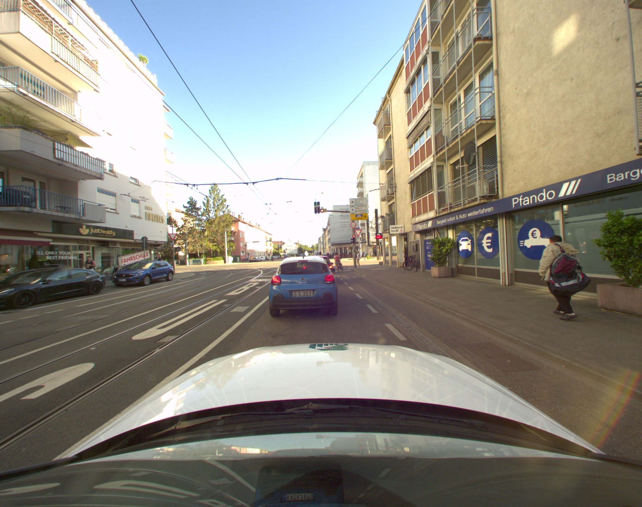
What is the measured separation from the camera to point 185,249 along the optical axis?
2233 inches

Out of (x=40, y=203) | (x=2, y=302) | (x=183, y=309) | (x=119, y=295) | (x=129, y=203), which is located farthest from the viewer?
(x=129, y=203)

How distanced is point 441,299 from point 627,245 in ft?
11.8

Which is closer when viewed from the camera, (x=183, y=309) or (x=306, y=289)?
(x=306, y=289)

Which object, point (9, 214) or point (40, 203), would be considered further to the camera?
point (40, 203)

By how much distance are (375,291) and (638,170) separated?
6.96 meters

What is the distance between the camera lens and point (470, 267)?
1023 cm

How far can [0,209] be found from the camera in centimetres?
1117

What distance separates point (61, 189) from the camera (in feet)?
50.0

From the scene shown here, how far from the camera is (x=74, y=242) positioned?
15.6m

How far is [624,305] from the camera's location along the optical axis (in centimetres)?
444

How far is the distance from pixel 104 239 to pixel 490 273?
23.5 meters

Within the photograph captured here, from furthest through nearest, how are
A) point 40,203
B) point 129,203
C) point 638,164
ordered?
point 129,203
point 40,203
point 638,164

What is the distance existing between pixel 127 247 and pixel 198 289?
49.1 feet

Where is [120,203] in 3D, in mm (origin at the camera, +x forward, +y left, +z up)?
(18622, 15858, 3714)

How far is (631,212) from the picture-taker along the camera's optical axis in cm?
503

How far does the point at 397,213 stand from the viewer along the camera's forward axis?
1880 cm

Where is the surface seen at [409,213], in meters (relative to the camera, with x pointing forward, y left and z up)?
(16.41, -5.73, 2.62)

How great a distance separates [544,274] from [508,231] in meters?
4.15

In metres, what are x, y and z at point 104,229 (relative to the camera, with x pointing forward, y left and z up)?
(17.13, 15.75, 1.61)

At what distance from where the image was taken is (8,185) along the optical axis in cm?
1277

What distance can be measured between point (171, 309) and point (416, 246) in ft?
44.8

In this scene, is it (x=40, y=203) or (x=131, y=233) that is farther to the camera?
(x=131, y=233)
